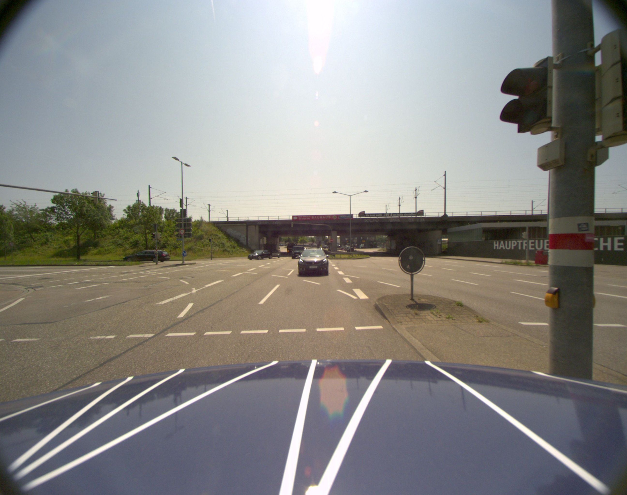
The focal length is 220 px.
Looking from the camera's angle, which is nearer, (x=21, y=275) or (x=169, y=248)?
(x=21, y=275)

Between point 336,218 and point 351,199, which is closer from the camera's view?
point 351,199

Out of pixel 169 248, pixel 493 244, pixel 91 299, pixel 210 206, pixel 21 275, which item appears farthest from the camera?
pixel 210 206

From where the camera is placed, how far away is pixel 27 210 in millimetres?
43132

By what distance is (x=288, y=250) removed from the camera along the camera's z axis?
2282 inches

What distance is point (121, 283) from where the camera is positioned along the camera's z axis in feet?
38.5

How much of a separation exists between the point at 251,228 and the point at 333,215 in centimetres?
1696

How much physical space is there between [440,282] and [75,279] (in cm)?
2086

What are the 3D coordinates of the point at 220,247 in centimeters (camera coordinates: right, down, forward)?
(-1663, -40, 3876)

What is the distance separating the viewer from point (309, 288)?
359 inches

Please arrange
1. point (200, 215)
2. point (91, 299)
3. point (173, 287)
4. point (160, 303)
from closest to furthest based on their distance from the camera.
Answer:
1. point (160, 303)
2. point (91, 299)
3. point (173, 287)
4. point (200, 215)

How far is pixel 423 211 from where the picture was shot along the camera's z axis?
40865 mm

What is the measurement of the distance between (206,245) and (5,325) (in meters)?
34.9

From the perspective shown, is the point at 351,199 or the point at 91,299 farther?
the point at 351,199

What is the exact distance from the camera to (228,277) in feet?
43.1

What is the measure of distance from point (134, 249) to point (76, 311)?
40.2 meters

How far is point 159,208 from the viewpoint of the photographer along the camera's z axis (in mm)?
32703

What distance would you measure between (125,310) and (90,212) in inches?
1481

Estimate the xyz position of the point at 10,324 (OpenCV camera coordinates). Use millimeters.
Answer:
(-7667, 1888, 5543)

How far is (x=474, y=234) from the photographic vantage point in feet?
108

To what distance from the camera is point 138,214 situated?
97.9 ft

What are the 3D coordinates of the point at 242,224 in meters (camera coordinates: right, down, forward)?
(-14.81, -5.24, 45.34)

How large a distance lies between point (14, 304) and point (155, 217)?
29.4 metres
